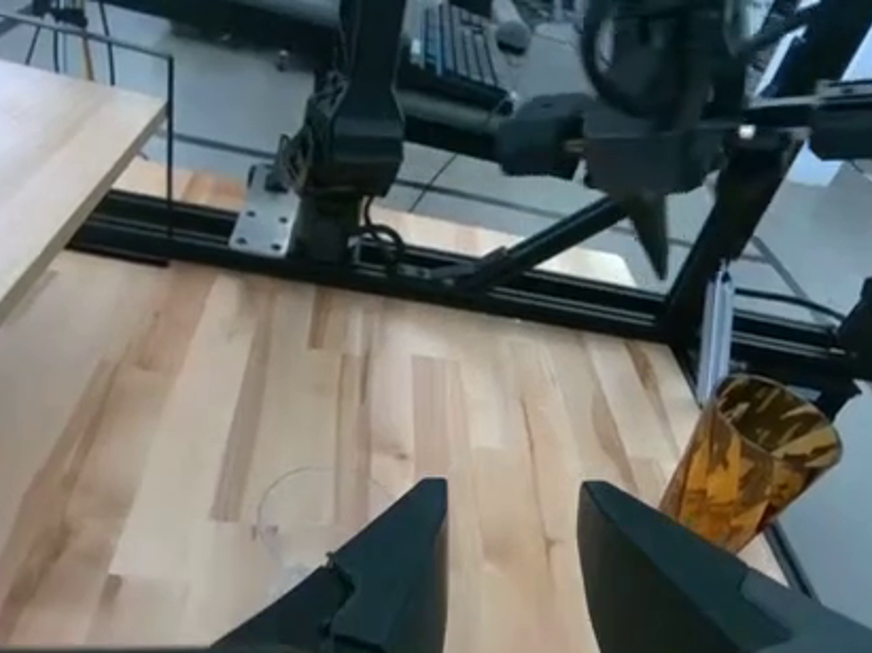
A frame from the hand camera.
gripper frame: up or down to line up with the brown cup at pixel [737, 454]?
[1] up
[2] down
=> 2
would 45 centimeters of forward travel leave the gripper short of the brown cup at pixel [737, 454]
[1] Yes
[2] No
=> 2
